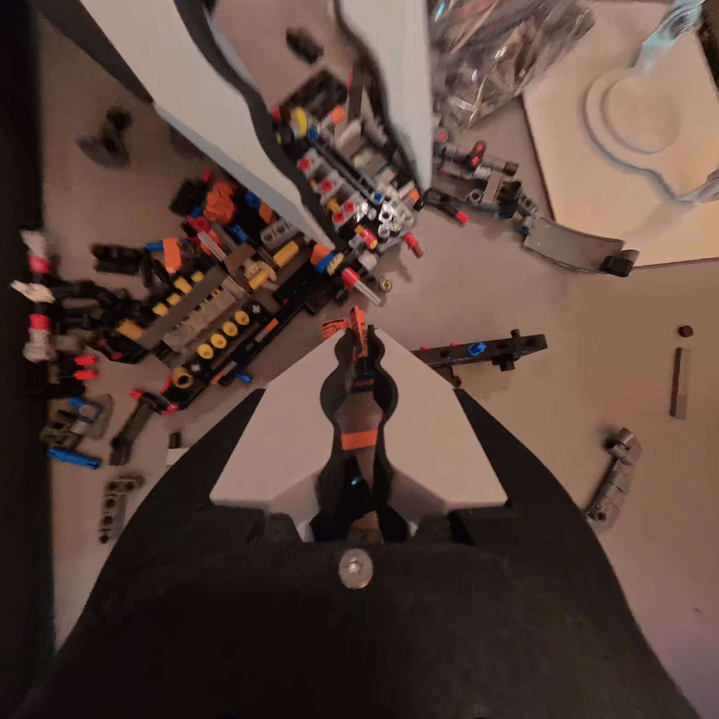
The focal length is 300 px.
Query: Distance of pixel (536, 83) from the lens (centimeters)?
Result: 22.8 centimeters
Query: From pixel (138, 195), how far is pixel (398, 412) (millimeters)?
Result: 214 millimeters
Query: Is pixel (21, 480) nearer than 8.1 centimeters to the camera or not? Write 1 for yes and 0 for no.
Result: 0
